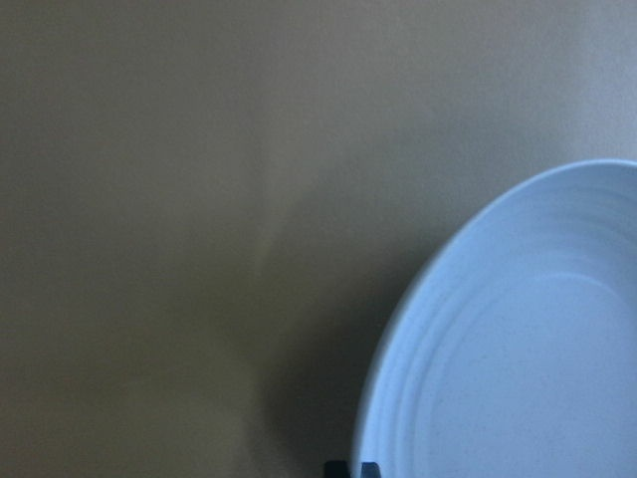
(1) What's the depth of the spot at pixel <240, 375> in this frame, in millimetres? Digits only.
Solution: 175
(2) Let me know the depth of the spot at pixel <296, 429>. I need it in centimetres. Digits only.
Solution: 18.1
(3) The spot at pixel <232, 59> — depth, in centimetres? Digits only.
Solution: 17.3
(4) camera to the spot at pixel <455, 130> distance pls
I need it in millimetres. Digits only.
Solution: 201
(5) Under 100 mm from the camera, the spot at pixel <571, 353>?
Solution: No.
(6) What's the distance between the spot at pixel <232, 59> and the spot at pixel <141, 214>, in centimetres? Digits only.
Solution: 6.7
